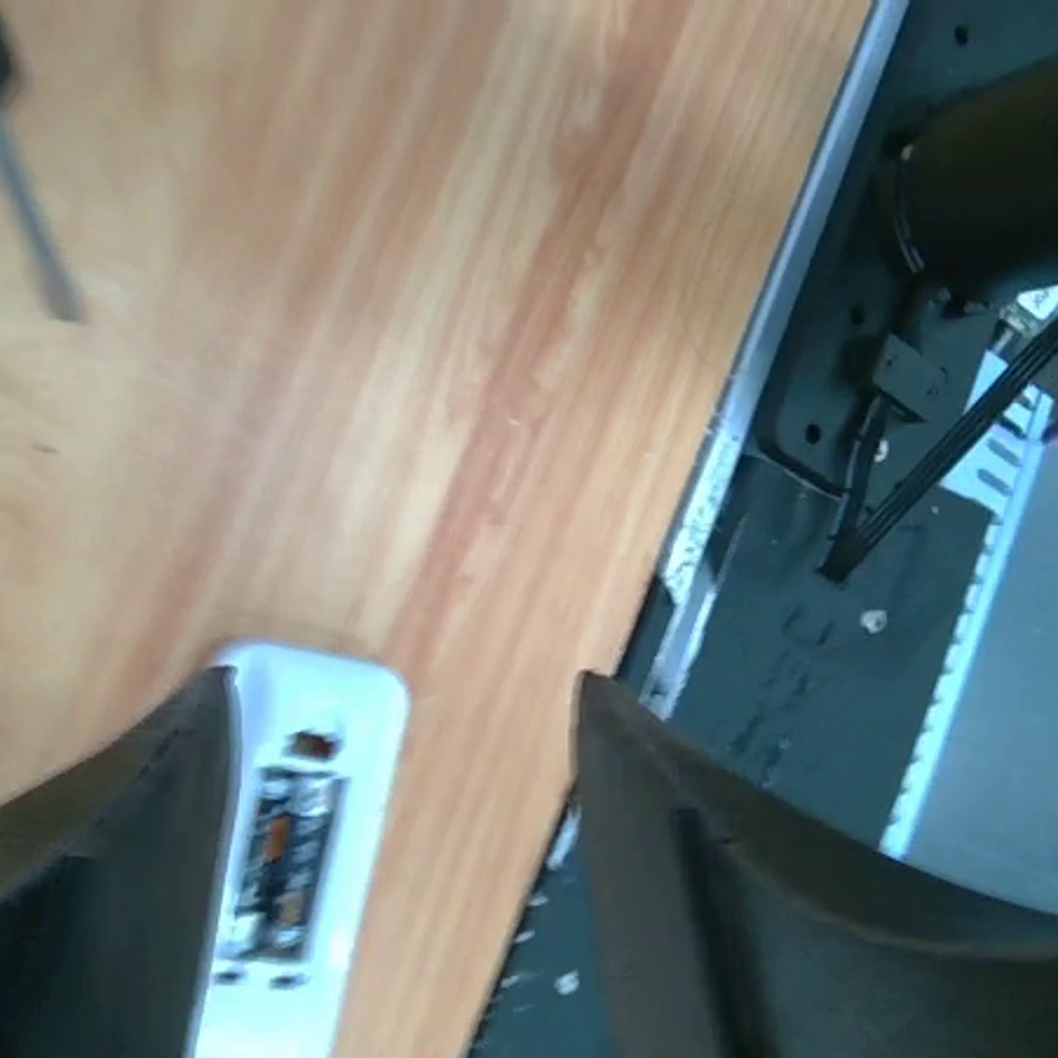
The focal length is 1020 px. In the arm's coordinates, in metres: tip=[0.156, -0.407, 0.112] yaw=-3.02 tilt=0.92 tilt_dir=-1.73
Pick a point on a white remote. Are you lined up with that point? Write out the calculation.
White remote: at (322, 704)
Spot straight below the gripper: (246, 631)
Gap right in the image: about 0.014 m
Gap up in the image: about -0.016 m
Image right, in the arm's axes = (cos(yaw), sin(yaw)) = (cos(-3.02), sin(-3.02)) = (-0.993, -0.121)
Image up, in the arm's axes = (-sin(yaw), cos(yaw)) = (0.121, -0.993)
Move = gap right * image right + gap up * image up = 0.014 * (-0.993, -0.121) + (-0.016) * (0.121, -0.993) = (-0.016, 0.014) m
Goal = tip + move = (0.156, -0.407) + (-0.016, 0.014) = (0.140, -0.393) m
Length of the move = sqrt((-0.016)^2 + 0.014^2) = 0.021 m
Lined up (within 0.02 m)? 0.021 >= 0.02, so no
